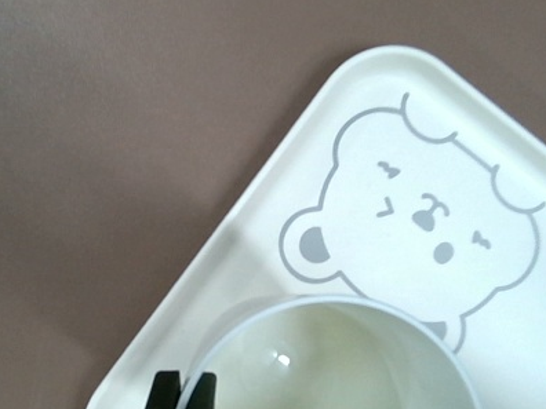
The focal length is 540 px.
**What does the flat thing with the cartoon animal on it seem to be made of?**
Smooth white plastic, it seems

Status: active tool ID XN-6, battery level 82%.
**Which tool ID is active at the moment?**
The active tool ID is XN-6.

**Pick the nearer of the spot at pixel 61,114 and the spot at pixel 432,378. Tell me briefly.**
The nearer one is the spot at pixel 432,378.

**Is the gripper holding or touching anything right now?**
Yes, its black fingertips appear to be gripping the rim of a white cup.

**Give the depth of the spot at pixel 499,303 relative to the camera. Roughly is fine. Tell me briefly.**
Its depth is about 24 centimetres.

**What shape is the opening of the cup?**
The opening of the cup is round.

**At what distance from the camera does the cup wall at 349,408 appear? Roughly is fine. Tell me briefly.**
I'd estimate 19 centimetres.

